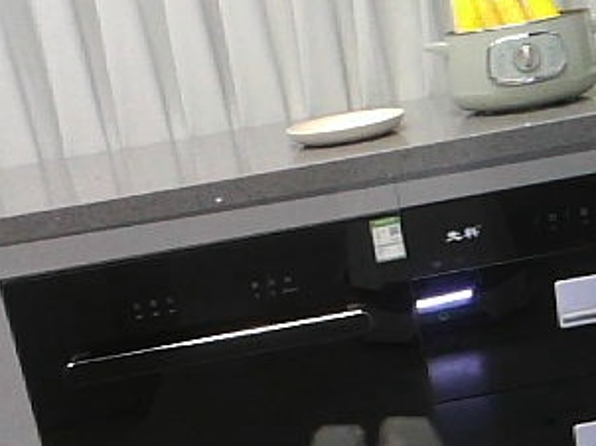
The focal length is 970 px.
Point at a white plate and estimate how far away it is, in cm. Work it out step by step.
Location: (362, 125)
Opposite edges: (293, 136), (401, 118)
Span in the image = √((401 - 293)² + (136 - 118)²) = 109 px
True span ≈ 17.1 cm
Distance from the camera = focal length · true span / span in the image = 970 · 17.1 / 109 = 152.2 cm
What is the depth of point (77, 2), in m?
1.977
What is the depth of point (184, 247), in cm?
142.2
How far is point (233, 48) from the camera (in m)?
1.976
